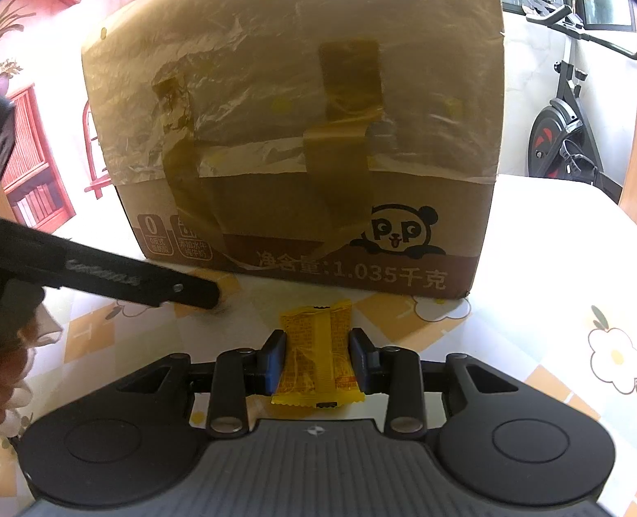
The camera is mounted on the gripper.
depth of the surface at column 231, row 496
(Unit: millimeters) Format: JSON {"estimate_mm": 36}
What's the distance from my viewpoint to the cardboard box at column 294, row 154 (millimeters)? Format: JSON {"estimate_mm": 160}
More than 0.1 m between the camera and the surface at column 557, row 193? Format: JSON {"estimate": true}
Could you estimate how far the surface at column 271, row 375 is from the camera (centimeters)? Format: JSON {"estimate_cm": 9.2}
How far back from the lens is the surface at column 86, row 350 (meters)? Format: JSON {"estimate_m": 0.183}
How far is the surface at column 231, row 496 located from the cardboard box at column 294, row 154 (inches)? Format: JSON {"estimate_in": 6.1}
